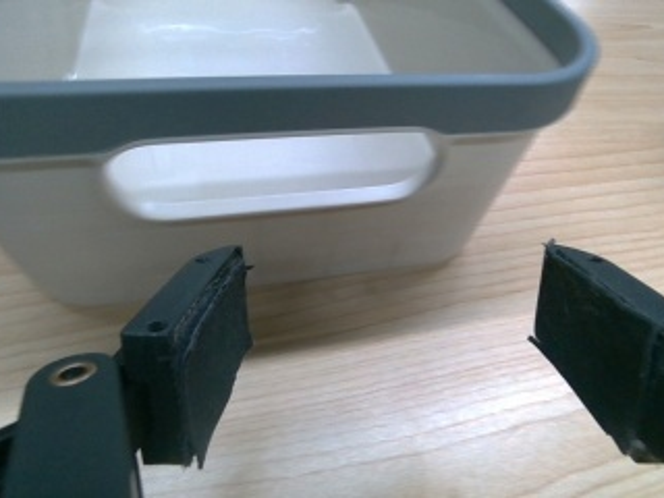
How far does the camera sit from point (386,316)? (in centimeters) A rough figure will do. approximately 17 centimeters
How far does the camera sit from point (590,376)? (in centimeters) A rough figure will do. approximately 8 centimeters
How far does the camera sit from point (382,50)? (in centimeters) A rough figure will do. approximately 28 centimeters
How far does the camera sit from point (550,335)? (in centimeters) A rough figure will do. approximately 9 centimeters
